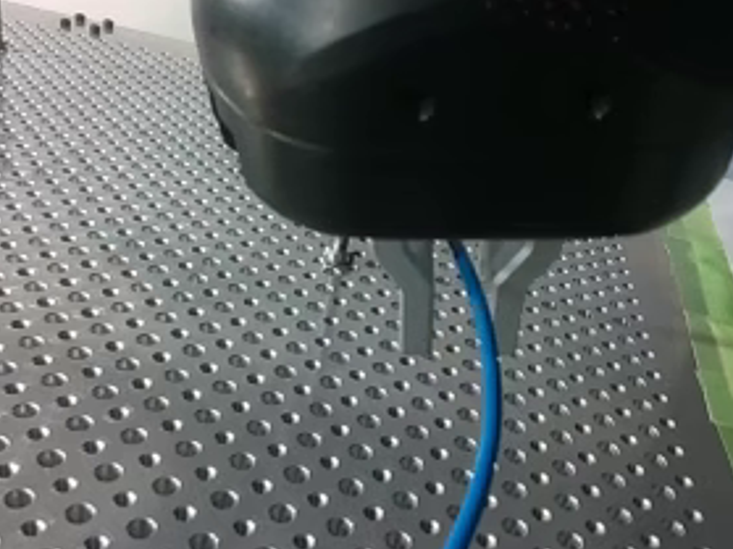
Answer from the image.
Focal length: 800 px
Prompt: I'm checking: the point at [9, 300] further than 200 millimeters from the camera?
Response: Yes

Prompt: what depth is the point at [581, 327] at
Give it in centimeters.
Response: It's roughly 41.9 centimeters from the lens.

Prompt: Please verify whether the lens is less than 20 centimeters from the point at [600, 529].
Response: No

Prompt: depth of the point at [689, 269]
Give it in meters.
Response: About 0.517 meters.

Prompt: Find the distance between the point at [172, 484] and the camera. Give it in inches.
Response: The depth is 10.6 inches.

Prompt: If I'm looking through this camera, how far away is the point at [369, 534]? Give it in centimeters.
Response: Somewhere near 26.2 centimeters.

